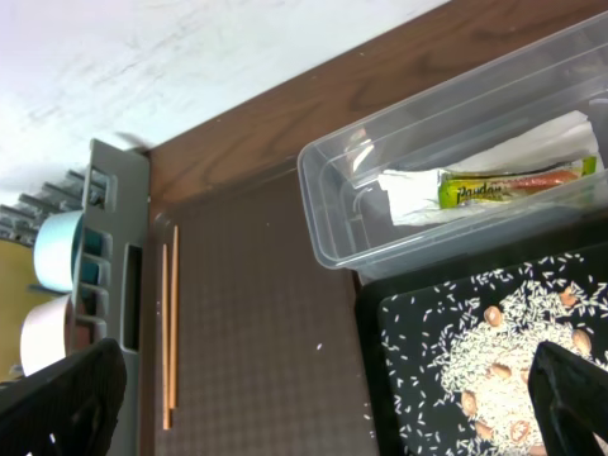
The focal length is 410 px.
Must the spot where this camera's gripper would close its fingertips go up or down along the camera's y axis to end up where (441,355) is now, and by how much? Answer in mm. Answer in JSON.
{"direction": "down", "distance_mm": 84}

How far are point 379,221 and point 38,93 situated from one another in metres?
0.484

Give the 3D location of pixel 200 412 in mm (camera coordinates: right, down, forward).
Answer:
(-118, 212, 477)

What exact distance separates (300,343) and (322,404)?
0.066m

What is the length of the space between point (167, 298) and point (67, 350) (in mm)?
128

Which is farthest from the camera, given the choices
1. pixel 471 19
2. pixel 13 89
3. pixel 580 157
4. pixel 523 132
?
pixel 13 89

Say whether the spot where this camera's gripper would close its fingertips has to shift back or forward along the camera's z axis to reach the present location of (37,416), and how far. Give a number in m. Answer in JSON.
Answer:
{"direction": "back", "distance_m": 0.024}

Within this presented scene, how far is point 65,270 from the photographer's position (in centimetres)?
51.0

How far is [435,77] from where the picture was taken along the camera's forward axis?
0.480 meters

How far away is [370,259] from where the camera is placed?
13.60 inches

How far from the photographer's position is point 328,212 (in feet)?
1.286

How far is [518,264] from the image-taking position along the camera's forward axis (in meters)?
0.370

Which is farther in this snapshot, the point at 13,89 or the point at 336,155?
the point at 13,89

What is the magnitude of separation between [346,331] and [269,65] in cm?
37.2

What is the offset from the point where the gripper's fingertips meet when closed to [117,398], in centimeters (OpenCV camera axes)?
(-4.7, 0.5, 0.1)

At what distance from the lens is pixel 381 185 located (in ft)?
1.455

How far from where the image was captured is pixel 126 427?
0.501m

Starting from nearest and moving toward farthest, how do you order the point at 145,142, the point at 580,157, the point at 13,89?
1. the point at 580,157
2. the point at 13,89
3. the point at 145,142

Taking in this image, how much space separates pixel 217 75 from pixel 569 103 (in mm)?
430

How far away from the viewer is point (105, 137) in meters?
0.652

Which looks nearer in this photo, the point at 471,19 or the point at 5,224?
the point at 471,19

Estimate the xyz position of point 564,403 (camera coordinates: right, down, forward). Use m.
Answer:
(0.052, 0.035, 0.080)

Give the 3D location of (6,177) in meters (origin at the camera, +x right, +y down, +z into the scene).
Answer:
(-0.497, -0.084, 0.705)

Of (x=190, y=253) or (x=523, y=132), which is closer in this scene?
(x=523, y=132)

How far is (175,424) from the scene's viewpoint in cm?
48.8

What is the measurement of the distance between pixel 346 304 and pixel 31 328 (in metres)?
0.355

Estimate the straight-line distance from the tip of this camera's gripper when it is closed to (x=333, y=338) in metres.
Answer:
0.346
